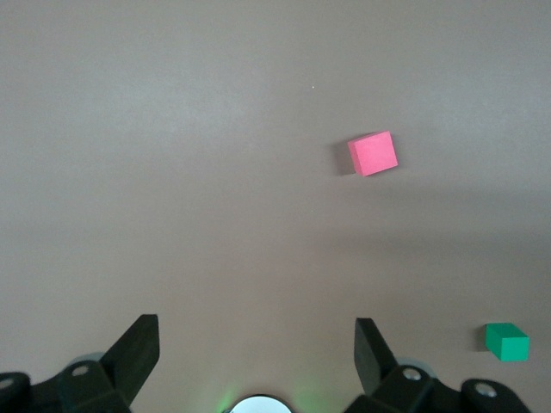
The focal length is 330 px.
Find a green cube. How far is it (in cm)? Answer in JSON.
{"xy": [508, 342], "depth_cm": 61.5}
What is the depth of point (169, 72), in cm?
58.5
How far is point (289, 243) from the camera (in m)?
0.642
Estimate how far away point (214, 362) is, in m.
0.700
